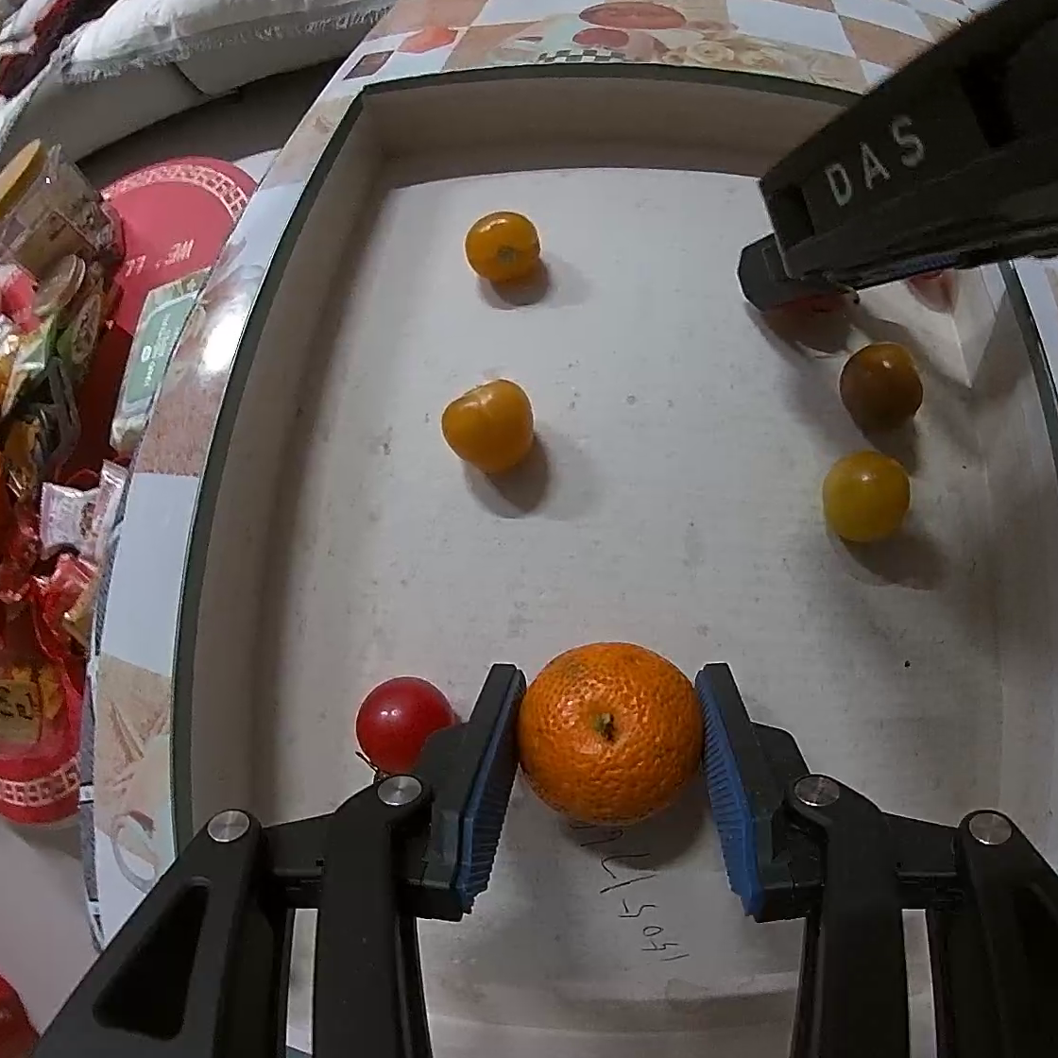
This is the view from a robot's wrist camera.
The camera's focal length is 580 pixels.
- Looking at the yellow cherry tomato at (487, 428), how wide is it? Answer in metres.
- approximately 0.020 metres
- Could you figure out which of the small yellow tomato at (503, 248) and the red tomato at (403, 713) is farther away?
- the small yellow tomato
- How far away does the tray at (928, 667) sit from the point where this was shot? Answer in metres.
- approximately 0.132 metres
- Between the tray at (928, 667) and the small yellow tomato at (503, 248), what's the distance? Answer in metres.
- approximately 0.160 metres
